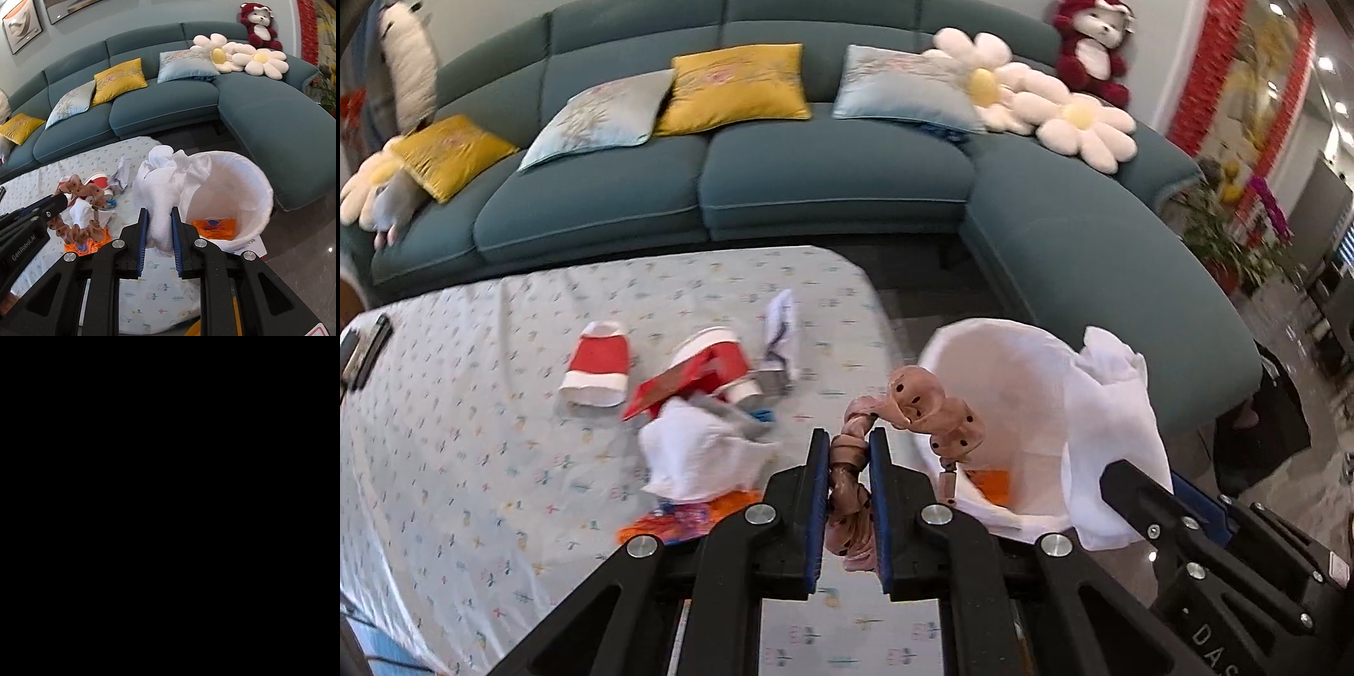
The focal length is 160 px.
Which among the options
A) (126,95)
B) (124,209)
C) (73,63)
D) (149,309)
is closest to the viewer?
(149,309)

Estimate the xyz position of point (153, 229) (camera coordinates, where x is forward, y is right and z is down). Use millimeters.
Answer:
(103, -9, 41)

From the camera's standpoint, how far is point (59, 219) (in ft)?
0.428

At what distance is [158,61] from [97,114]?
0.708 metres

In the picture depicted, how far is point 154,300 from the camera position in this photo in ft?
0.733

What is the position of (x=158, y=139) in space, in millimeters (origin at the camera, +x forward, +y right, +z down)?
(1228, -76, -219)

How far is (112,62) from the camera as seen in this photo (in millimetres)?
1139

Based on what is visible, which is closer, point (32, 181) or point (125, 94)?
point (32, 181)

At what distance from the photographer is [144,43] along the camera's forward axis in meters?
1.100

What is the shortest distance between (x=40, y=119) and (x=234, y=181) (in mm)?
1760

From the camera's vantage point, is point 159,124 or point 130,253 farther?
point 159,124

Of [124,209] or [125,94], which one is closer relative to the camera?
[124,209]

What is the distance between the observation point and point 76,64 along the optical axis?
109.5 cm

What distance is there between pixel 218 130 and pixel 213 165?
31.77 inches

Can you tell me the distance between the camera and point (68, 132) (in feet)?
2.954

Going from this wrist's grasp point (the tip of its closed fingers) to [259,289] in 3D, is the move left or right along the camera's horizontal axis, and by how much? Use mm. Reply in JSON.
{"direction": "right", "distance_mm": 43}

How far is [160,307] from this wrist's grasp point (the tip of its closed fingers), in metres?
0.230

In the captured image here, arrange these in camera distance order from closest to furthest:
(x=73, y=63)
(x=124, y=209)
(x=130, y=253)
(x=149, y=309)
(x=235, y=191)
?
(x=130, y=253) < (x=149, y=309) < (x=124, y=209) < (x=235, y=191) < (x=73, y=63)

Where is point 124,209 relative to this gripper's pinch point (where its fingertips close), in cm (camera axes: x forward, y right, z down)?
(24.7, -10.2, 6.0)

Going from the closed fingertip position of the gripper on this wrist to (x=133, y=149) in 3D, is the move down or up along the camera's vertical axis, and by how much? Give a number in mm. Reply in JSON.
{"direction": "up", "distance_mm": 104}

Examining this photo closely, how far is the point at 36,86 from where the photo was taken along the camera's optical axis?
1084 mm

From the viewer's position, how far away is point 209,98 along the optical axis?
0.887m

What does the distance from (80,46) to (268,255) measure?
2.162 m

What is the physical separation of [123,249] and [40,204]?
10.2 cm

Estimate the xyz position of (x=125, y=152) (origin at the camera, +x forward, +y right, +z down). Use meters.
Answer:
(0.525, -0.142, -0.053)

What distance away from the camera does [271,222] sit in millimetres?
673

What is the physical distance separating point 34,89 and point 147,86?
129.4cm
